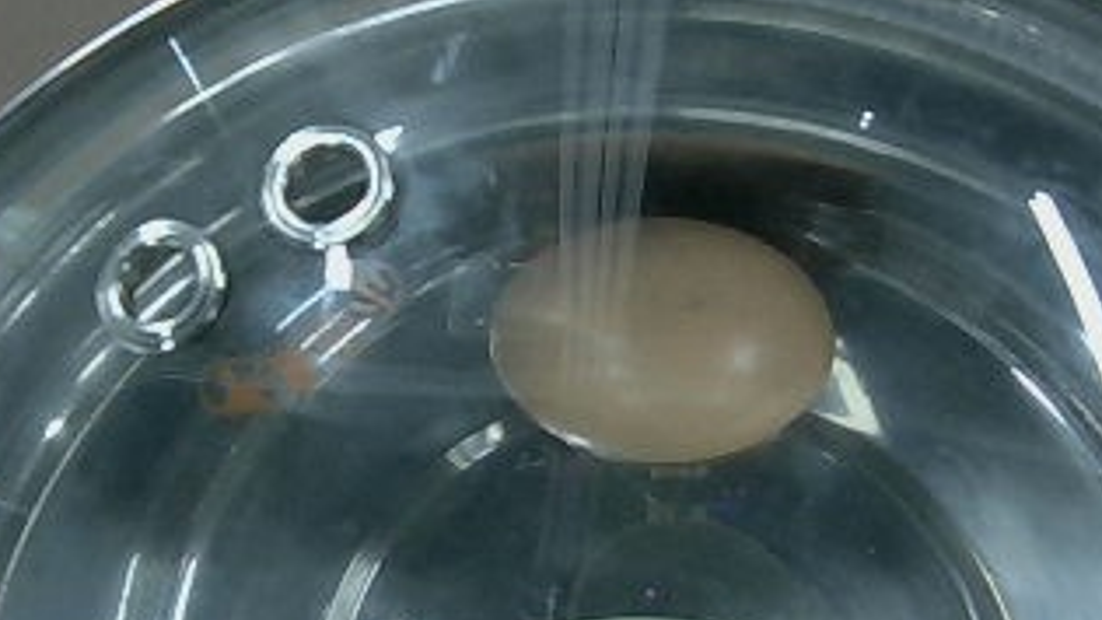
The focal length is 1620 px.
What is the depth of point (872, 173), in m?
0.234
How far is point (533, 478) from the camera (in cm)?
30.3
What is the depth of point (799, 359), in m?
0.282
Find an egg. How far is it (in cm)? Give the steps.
Pixel: (659, 334)
Endpoints: (491, 341), (834, 341)
Size in the image = 834 - 491 = 343 px
True size ≈ 6.0 cm
Distance = focal length × true size / size in the image = 1620 × 6.0 / 343 = 28.3 cm
